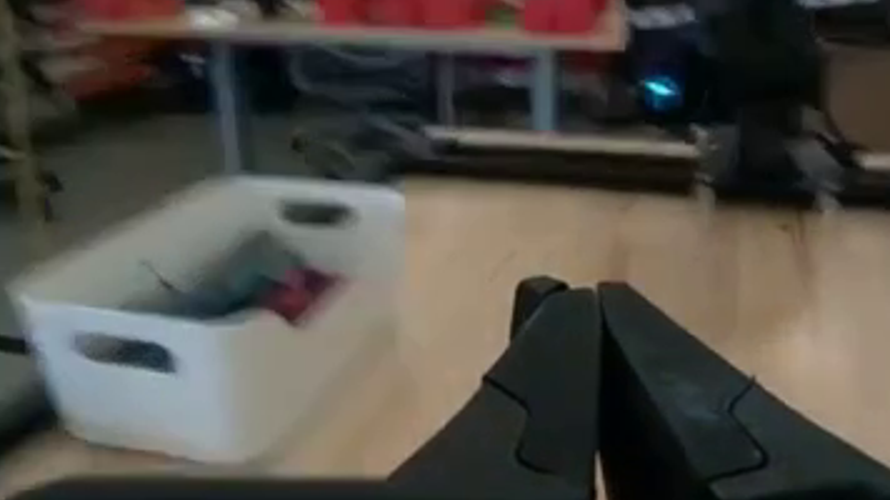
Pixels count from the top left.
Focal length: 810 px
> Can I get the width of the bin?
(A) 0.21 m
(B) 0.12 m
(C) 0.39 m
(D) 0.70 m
(A)
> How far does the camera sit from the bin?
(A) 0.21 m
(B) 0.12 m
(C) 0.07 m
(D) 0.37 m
(D)
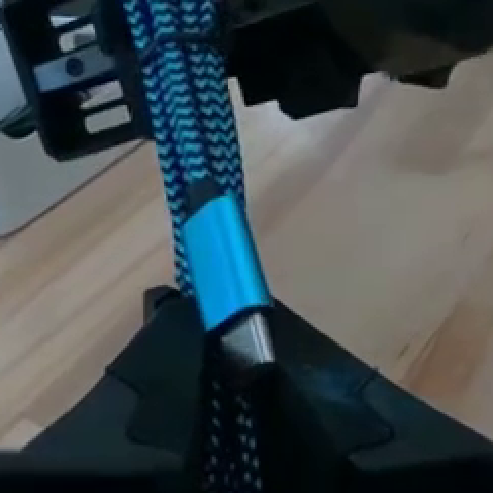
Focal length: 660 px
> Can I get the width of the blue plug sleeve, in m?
0.01 m
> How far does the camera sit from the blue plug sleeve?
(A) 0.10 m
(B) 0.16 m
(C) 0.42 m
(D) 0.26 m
(A)
